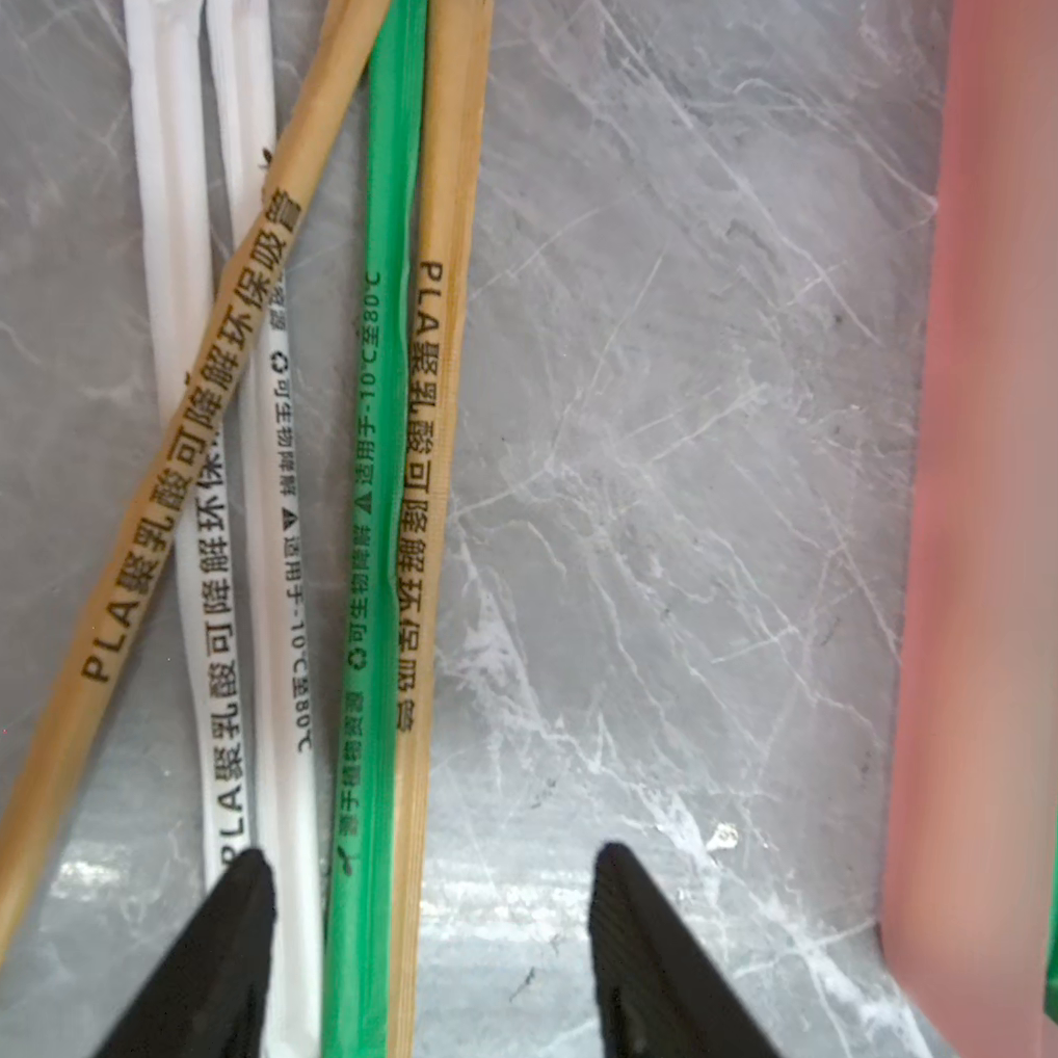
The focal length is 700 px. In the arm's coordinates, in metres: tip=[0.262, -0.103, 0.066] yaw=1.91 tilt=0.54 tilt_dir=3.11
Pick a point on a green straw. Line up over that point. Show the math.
Green straw: pixel (365, 787)
Where the gripper would land: (394, 767)
Error right in the picture ~ -0.006 m
Error up in the picture ~ -0.003 m
Picture right, in the arm's axes = (cos(yaw), sin(yaw)) = (cos(1.91), sin(1.91)) = (-0.333, 0.943)
Picture up, in the arm's axes = (-sin(yaw), cos(yaw)) = (-0.943, -0.333)
Move = error right * picture right + error up * picture up = -0.006 * (-0.333, 0.943) + (-0.003) * (-0.943, -0.333) = (0.005, -0.005) m
Target = tip + move = (0.262, -0.103) + (0.005, -0.005) = (0.267, -0.108) m
Distance to move = sqrt(0.005**2 + (-0.005)**2) = 0.007 m
Lined up before moving (within 0.02 m)? 0.007 < 0.02, so yes
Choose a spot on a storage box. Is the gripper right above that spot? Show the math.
Storage box: pixel (1015, 137)
Where the gripper would land: (394, 767)
Error right in the picture ~ 0.134 m
Error up in the picture ~ 0.122 m
Picture right, in the arm's axes = (cos(yaw), sin(yaw)) = (cos(1.91), sin(1.91)) = (-0.333, 0.943)
Picture up, in the arm's axes = (-sin(yaw), cos(yaw)) = (-0.943, -0.333)
Move = error right * picture right + error up * picture up = 0.134 * (-0.333, 0.943) + 0.122 * (-0.943, -0.333) = (-0.160, 0.086) m
Target = tip + move = (0.262, -0.103) + (-0.160, 0.086) = (0.102, -0.017) m
Distance to move = sqrt((-0.160)**2 + 0.086**2) = 0.182 m
Lined up (within 0.02 m)? 0.182 >= 0.02, so no
